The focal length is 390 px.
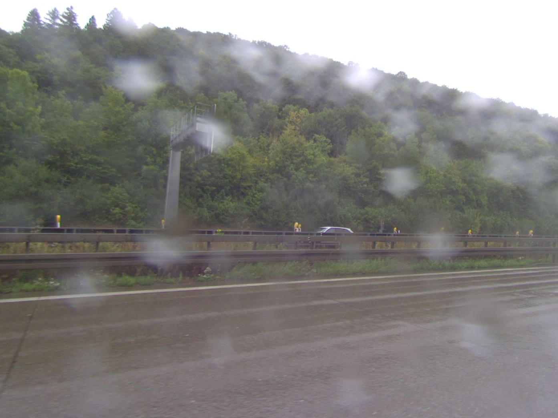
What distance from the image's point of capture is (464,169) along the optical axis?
183 feet

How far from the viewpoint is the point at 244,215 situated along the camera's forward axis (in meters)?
39.1

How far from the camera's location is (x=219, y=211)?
121 ft

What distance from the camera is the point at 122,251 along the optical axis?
10.2m

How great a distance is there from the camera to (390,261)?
1295 cm

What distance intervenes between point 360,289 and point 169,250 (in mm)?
5913

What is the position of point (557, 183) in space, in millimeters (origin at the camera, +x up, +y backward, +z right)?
(4341, -65980, 48581)

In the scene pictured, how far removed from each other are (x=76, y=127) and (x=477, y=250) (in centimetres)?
3412

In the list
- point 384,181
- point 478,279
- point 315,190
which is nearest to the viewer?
point 478,279

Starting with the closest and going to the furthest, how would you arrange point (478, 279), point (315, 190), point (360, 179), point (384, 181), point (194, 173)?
1. point (478, 279)
2. point (194, 173)
3. point (315, 190)
4. point (360, 179)
5. point (384, 181)

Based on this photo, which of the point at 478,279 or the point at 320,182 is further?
the point at 320,182

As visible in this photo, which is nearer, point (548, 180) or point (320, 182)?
point (320, 182)

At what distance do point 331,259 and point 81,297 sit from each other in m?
6.75

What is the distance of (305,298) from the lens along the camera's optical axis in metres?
11.6

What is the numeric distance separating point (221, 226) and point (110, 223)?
932 cm

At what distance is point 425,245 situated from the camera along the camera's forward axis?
1564 cm

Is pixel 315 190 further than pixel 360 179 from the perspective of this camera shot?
No

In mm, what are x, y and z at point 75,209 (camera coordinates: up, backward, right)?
(-84, -31382, -15521)

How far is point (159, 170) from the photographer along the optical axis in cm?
3710

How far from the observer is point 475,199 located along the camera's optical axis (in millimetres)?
56315

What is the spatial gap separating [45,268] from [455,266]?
12.8 m

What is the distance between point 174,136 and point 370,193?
2674 centimetres

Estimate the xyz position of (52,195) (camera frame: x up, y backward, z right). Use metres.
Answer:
(0.93, -30.61, -16.81)
